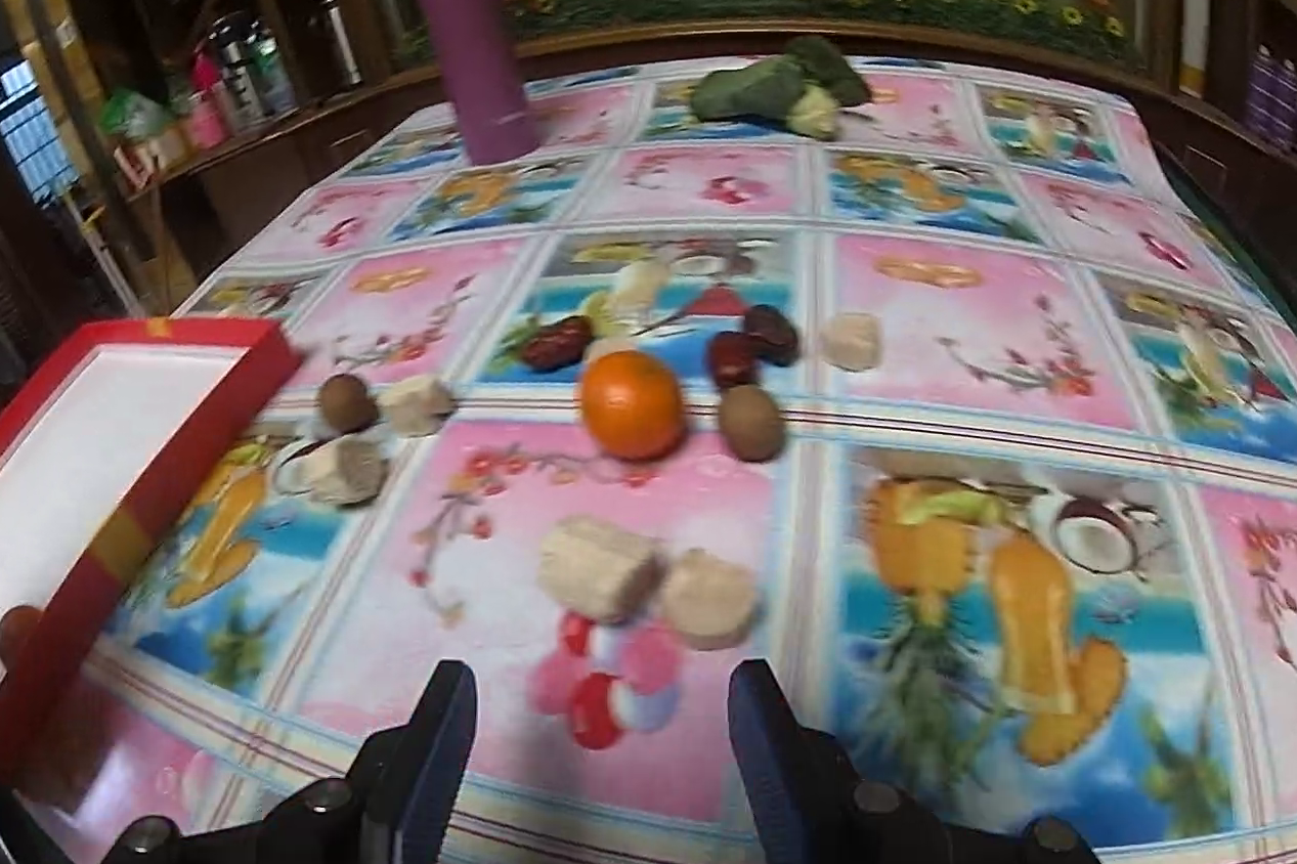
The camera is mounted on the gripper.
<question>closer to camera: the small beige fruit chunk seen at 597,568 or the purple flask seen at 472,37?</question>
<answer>The small beige fruit chunk.</answer>
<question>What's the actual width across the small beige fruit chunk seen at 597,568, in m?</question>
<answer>0.031 m.</answer>
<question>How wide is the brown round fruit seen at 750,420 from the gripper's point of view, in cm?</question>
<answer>1.9 cm.</answer>
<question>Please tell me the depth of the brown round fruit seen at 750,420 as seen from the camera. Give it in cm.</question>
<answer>18.3 cm.</answer>
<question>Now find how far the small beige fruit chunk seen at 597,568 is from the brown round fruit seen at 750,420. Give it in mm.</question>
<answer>68 mm.</answer>
